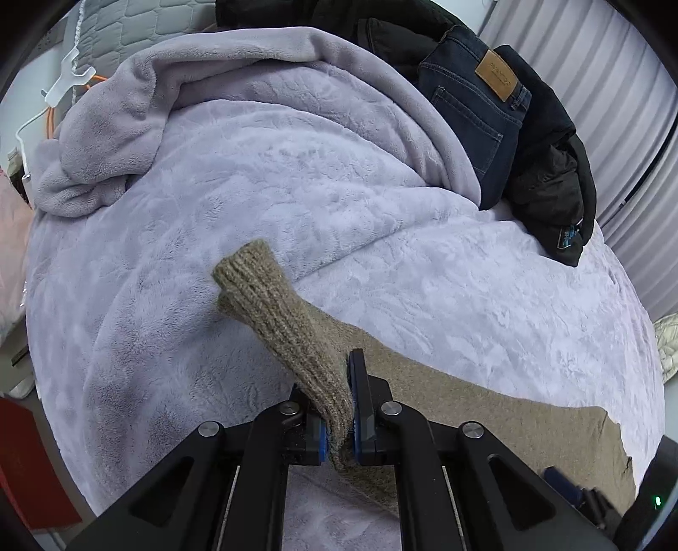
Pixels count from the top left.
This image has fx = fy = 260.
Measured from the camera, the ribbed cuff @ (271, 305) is 0.080 metres away.
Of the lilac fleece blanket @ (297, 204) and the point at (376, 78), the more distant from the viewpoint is the point at (376, 78).
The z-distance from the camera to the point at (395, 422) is 0.070 metres.
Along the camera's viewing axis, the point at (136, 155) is 0.151 metres out.
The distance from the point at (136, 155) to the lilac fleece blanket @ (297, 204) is 0.157 metres.
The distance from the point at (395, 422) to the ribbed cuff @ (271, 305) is 0.052 metres.
